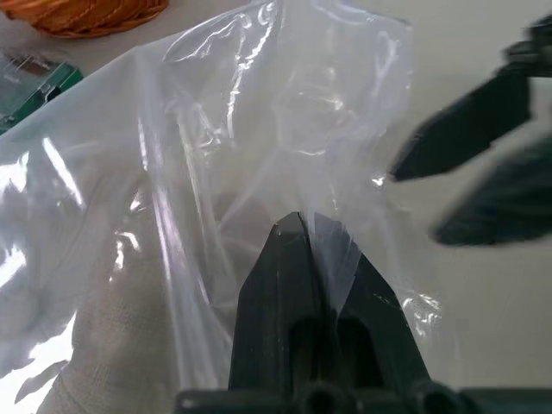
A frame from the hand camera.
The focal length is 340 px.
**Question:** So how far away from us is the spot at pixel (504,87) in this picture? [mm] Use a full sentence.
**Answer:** The range from the camera to the spot at pixel (504,87) is 152 mm.

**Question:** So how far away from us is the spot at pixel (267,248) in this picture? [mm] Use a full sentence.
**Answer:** The range from the camera to the spot at pixel (267,248) is 77 mm.

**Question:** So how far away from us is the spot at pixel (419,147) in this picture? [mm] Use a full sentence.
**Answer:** The range from the camera to the spot at pixel (419,147) is 163 mm.

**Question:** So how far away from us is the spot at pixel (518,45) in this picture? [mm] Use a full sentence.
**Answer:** The range from the camera to the spot at pixel (518,45) is 148 mm.

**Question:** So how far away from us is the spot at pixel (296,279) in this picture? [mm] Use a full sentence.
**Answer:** The range from the camera to the spot at pixel (296,279) is 67 mm.

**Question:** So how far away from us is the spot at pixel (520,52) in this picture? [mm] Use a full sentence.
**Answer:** The range from the camera to the spot at pixel (520,52) is 146 mm.

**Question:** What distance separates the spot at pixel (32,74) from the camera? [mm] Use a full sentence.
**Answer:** Relative to the camera, the spot at pixel (32,74) sits at a depth of 313 mm.

